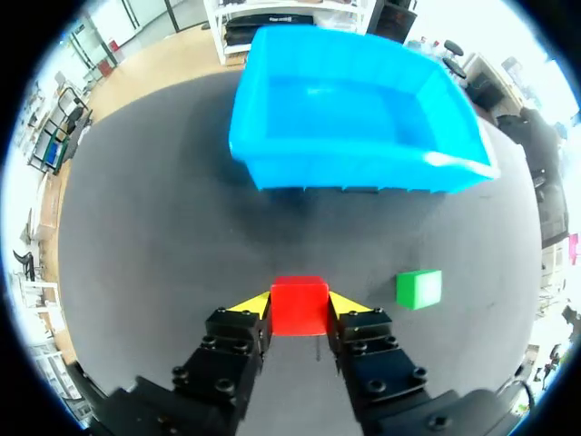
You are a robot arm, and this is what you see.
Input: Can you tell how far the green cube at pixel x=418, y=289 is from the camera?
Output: 12 cm
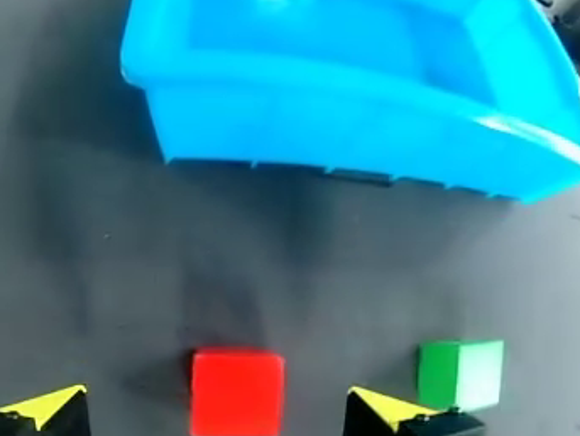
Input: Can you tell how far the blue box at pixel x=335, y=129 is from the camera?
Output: 12 cm
